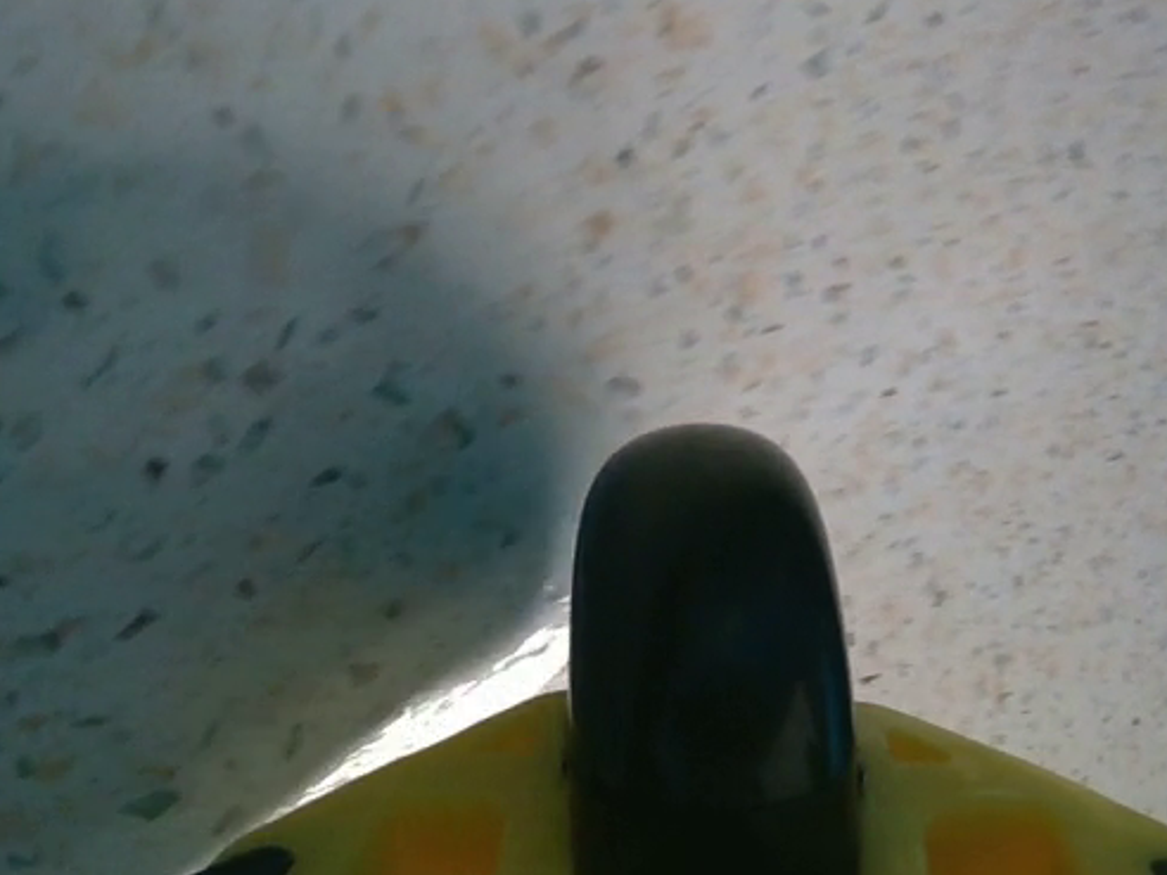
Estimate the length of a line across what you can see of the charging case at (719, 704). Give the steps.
Physical span ≈ 1.9 cm
Edges: (570, 704), (852, 704)
Apparent span = 852 − 570 = 282 px
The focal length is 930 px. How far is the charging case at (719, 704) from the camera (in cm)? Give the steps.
Distance from the camera = focal length × physical span / apparent span = 930 × 1.9 / 282 = 6.3 cm
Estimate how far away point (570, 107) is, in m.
0.103
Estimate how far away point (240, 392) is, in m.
0.085
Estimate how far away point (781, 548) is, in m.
0.066
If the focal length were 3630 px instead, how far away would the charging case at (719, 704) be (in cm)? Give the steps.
Distance from the camera = focal length × physical span / apparent span = 3630 × 1.9 / 282 = 24.5 cm
